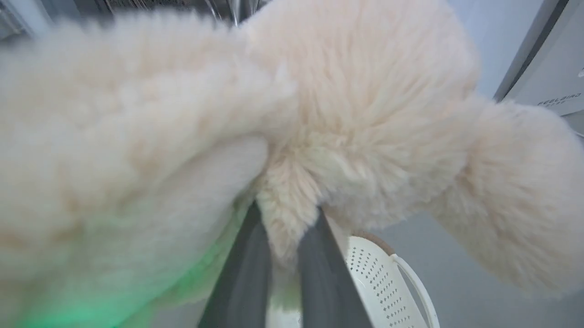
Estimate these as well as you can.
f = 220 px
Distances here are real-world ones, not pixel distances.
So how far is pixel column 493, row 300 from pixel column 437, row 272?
about 0.103 m
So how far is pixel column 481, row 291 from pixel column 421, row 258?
about 0.113 m
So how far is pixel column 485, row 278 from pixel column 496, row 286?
about 0.022 m
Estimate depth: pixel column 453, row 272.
about 0.435 m
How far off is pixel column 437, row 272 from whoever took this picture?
about 0.439 m
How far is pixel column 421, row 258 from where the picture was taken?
about 0.461 m
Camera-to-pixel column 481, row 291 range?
about 0.404 m
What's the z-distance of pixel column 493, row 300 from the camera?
about 0.391 m
